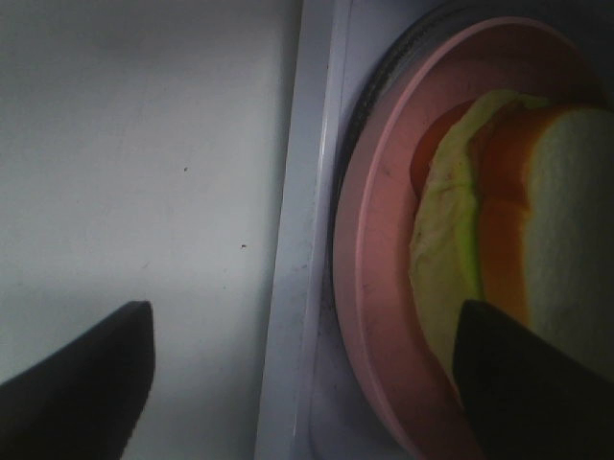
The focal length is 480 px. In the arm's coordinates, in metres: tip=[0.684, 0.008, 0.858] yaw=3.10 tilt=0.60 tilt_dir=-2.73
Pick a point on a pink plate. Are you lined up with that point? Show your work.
Pink plate: pixel (512, 53)
Going straight down, the gripper lands at: (169, 254)
Gap right in the picture ≈ 0.142 m
Gap up in the picture ≈ 0.094 m
Picture right, in the arm's axes = (cos(yaw), sin(yaw)) = (cos(3.10), sin(3.10)) = (-0.999, 0.042)
Picture up, in the arm's axes = (-sin(yaw), cos(yaw)) = (-0.042, -0.999)
Move = gap right × picture right + gap up × picture up = 0.142 × (-0.999, 0.042) + 0.094 × (-0.042, -0.999) = (-0.146, -0.088) m
Target = tip + move = (0.684, 0.008) + (-0.146, -0.088) = (0.538, -0.080) m
Length of the move = √((-0.146)² + (-0.088)²) = 0.170 m
Lined up (within 0.02 m)? 0.170 ≥ 0.02, so no
